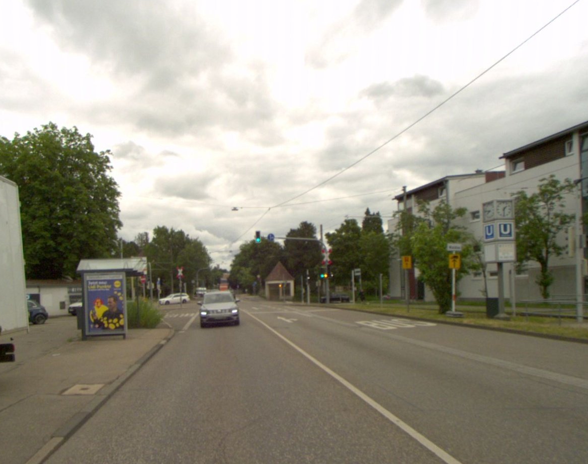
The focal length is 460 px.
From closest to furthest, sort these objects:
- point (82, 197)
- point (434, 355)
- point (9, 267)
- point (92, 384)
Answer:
point (9, 267) → point (92, 384) → point (434, 355) → point (82, 197)

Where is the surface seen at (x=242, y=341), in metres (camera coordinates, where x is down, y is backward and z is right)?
(3.71, -15.07, -1.85)

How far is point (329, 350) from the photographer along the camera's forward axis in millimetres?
12754

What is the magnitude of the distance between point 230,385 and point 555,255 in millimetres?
28436

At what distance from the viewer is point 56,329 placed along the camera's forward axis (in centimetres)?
2075

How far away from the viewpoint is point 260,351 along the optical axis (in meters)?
12.4

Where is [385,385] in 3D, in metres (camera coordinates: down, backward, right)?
(2.70, -8.03, 1.52)

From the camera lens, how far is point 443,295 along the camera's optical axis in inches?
847

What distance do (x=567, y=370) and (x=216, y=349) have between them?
8.17 metres

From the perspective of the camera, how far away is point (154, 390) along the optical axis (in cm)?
748

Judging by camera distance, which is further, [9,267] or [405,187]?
[405,187]

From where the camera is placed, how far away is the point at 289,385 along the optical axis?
25.9ft

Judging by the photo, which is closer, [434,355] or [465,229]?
[434,355]

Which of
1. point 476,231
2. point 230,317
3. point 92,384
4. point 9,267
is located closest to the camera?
point 9,267

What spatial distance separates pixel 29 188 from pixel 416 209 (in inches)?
1414

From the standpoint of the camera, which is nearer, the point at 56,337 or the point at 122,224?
the point at 56,337

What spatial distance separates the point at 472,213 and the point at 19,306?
39573 mm

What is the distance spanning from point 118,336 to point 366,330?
10052 mm

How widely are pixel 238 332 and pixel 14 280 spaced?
41.2 feet

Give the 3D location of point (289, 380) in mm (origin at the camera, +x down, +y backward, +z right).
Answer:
(2767, -8297, -126)

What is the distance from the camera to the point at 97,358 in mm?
10733

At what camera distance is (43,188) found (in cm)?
3509

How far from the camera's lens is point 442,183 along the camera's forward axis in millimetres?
44723
